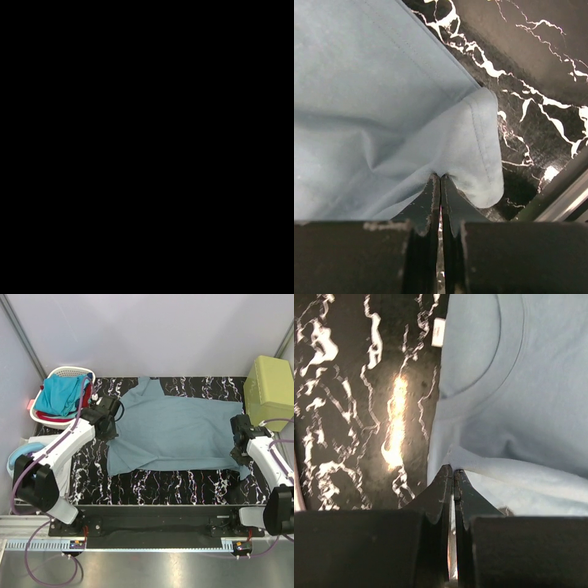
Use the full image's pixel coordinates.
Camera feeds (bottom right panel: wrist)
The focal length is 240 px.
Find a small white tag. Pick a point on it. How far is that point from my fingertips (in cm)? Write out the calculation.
Where the fingertips would meet: pixel (453, 474), depth ≈ 14.9 cm
Small white tag: pixel (438, 332), depth ≈ 23.9 cm
Forward = object depth − fingertip depth = 23.9 − 14.9 = 9.0 cm
Right of the fingertips ≈ -1.7 cm
Down from the fingertips ≈ -13.0 cm
Total distance = √(forward² + right² + down²) = √(9.0² + (-1.7)² + (-13.0)²) = 15.9 cm
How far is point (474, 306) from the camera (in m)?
0.23
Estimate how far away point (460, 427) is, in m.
0.26
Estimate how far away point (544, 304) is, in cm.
22.9
